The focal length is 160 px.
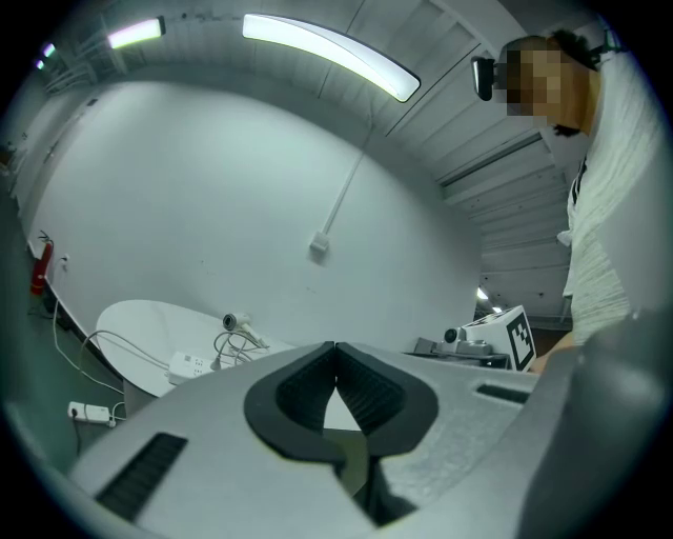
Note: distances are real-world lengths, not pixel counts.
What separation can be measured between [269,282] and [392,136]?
1.68 meters

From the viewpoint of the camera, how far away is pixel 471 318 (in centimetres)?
152.2

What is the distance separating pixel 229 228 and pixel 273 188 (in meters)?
0.34

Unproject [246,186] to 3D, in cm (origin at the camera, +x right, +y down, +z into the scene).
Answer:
(-50.8, -45.9, 77.6)

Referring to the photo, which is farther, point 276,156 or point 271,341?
point 276,156

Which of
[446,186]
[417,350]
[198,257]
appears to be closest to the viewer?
[198,257]

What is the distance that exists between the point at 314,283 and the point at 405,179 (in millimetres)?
1205

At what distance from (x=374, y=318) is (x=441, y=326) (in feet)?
2.63

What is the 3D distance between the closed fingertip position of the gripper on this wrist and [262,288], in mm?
765

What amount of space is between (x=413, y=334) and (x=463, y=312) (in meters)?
0.84

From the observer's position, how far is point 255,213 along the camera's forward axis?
78.4cm

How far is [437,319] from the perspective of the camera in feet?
4.13

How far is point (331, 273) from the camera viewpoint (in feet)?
3.00

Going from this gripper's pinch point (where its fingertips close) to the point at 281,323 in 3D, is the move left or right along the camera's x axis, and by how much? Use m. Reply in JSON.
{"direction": "left", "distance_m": 0.296}

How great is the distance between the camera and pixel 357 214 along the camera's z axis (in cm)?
101.6

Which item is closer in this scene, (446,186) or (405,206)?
(405,206)

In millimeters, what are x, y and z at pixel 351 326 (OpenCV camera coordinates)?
(94, 360, 931)

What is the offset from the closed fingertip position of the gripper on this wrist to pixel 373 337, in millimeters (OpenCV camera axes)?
(239, 407, 875)

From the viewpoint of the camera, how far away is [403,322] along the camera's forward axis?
1091 mm

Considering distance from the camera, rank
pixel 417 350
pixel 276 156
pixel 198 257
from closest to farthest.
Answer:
pixel 198 257 < pixel 276 156 < pixel 417 350

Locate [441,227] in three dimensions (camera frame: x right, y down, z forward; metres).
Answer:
(1.032, -0.393, 1.379)

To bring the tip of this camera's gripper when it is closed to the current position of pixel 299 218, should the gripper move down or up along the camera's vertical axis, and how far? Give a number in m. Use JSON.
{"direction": "up", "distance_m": 0.335}

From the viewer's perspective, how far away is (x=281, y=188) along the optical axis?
0.85m

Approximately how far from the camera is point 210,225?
69.3 centimetres

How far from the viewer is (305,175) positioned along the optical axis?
909 mm

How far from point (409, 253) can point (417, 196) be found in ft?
1.90

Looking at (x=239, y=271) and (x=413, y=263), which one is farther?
(x=413, y=263)
